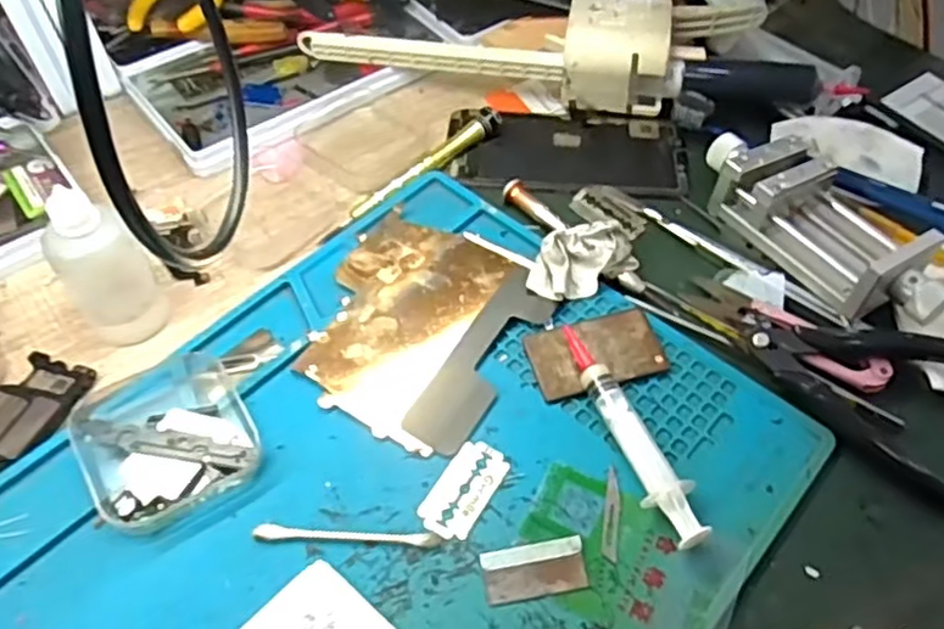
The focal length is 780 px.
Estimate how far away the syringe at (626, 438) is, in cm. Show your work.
Endpoints: (561, 329), (710, 533)
True size ≈ 10.8 cm
Size in pixels = √((710 - 561)² + (533 - 329)²) = 253 px
Distance from the camera = focal length · true size / size in pixels = 780 · 10.8 / 253 = 33.3 cm
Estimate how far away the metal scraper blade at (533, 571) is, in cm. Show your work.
Endpoints: (483, 580), (584, 561)
True size ≈ 4.0 cm
Size in pixels = √((584 - 483)² + (580 - 561)²) = 103 px
Distance from the camera = focal length · true size / size in pixels = 780 · 4.0 / 103 = 30.3 cm
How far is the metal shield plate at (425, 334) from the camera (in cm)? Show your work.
Endpoints: (472, 240), (375, 436)
True size ≈ 10.3 cm
Size in pixels = √((472 - 375)² + (436 - 240)²) = 219 px
Distance from the camera = focal length · true size / size in pixels = 780 · 10.3 / 219 = 36.7 cm
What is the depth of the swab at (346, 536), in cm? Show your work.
Endpoints: (251, 532), (442, 540)
True size ≈ 7.4 cm
Size in pixels = √((442 - 251)² + (540 - 532)²) = 191 px
Distance from the camera = focal length · true size / size in pixels = 780 · 7.4 / 191 = 30.2 cm
